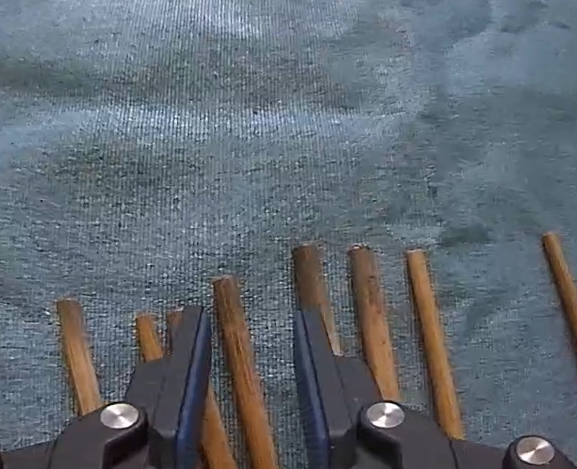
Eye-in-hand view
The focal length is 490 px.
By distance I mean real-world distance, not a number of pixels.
range pixel (213,358) to pixel (230,388):
1.0 cm
pixel (486,163) camera range:
16.9 cm
pixel (213,358) camera range:
13.7 cm
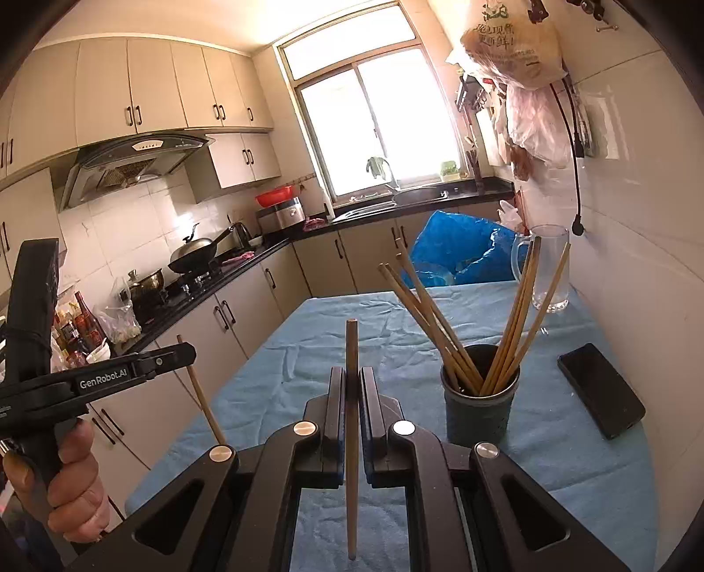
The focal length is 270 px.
range pixel (155,405) to pixel (225,139):
173.0 cm
pixel (453,245) camera range:
81.9 cm
pixel (181,185) camera range:
151.8 cm
